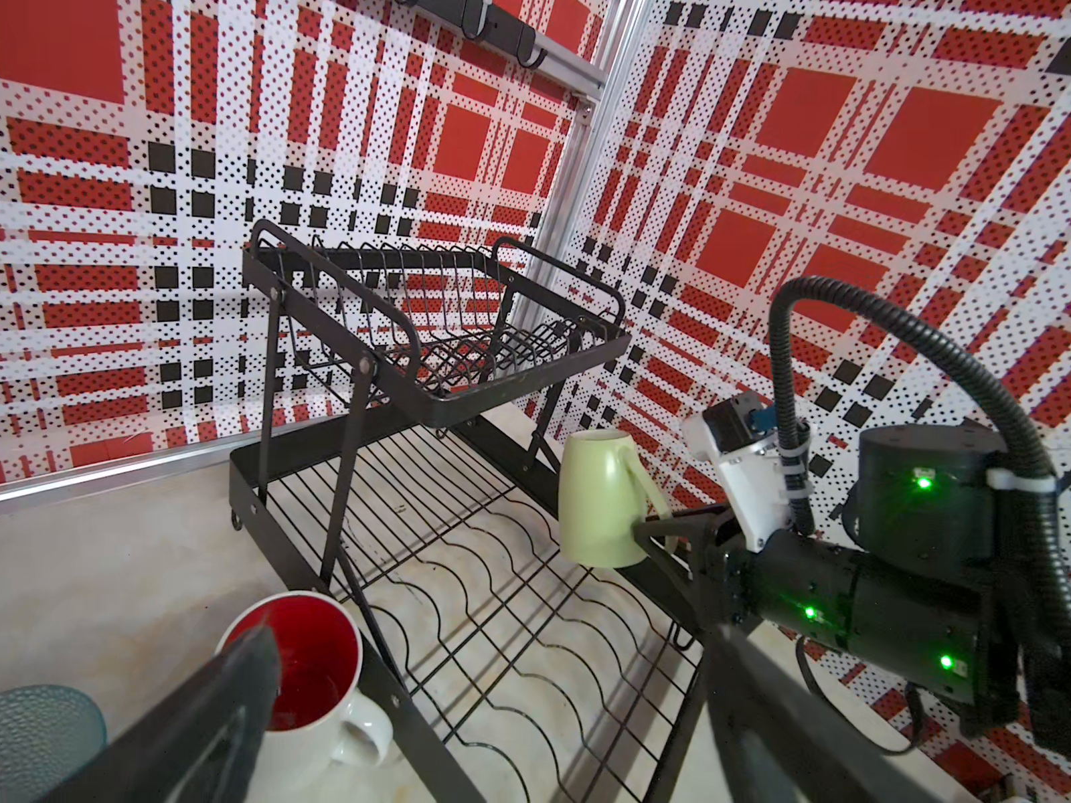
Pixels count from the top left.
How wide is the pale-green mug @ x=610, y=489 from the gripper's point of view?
0.089 meters

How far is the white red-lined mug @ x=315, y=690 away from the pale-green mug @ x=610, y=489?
0.269 meters

